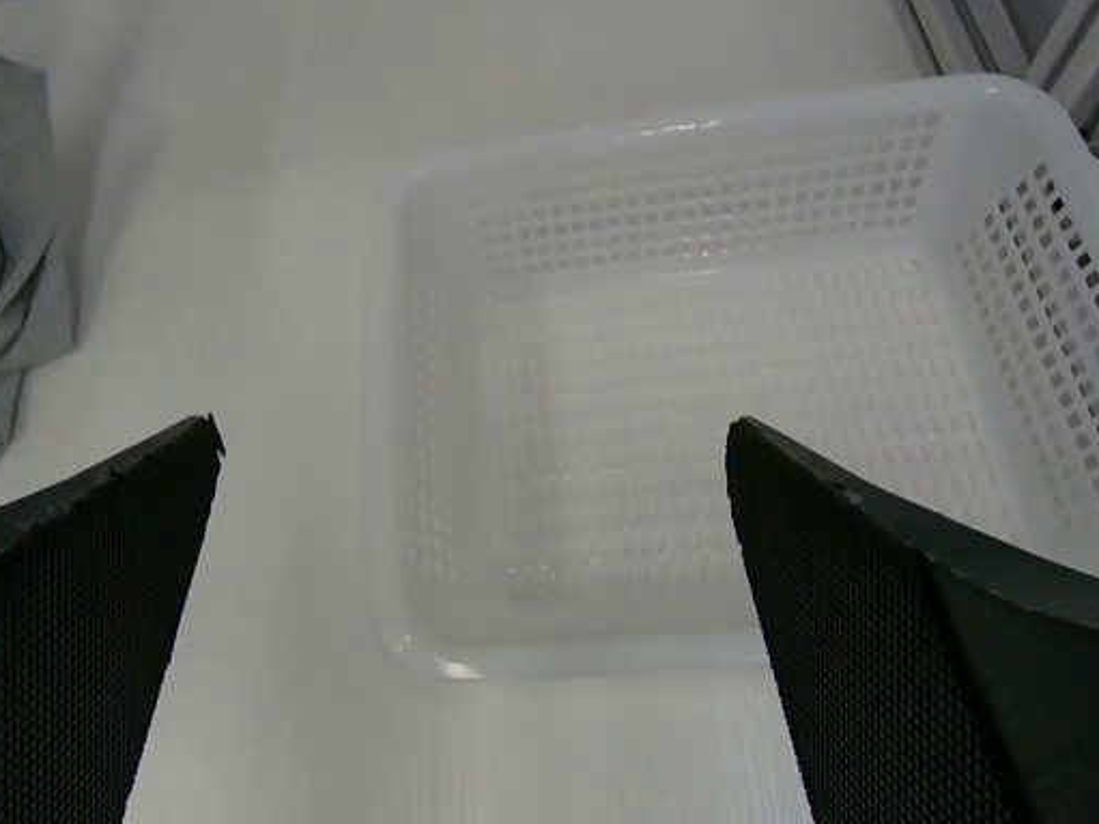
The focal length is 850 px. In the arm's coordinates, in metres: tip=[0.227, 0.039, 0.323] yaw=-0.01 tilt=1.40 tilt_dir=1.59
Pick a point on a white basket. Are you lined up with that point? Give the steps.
White basket: pixel (900, 274)
Where the gripper would land if it went straight down: (555, 635)
Error right in the picture ≈ 0.203 m
Error up in the picture ≈ 0.209 m
Picture right, in the arm's axes = (cos(yaw), sin(yaw)) = (cos(-0.01), sin(-0.01)) = (1.000, -0.010)
Picture up, in the arm's axes = (-sin(yaw), cos(yaw)) = (0.010, 1.000)
Move = error right × picture right + error up × picture up = 0.203 × (1.000, -0.010) + 0.209 × (0.010, 1.000) = (0.205, 0.207) m
Target = tip + move = (0.227, 0.039) + (0.205, 0.207) = (0.432, 0.246) m
Distance to move = √(0.205² + 0.207²) = 0.291 m
Lined up (within 0.02 m)? 0.291 ≥ 0.02, so no
